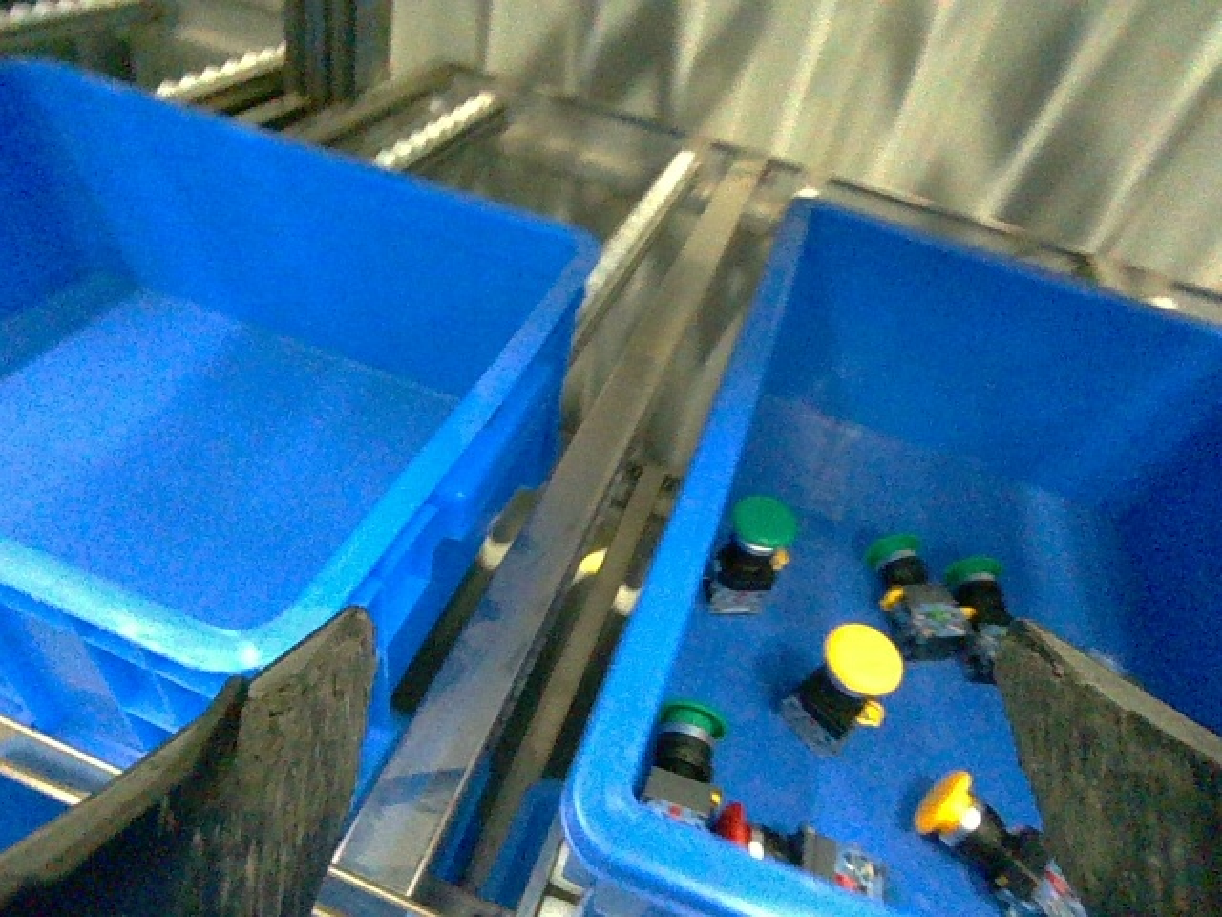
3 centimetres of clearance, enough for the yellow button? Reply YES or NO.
NO
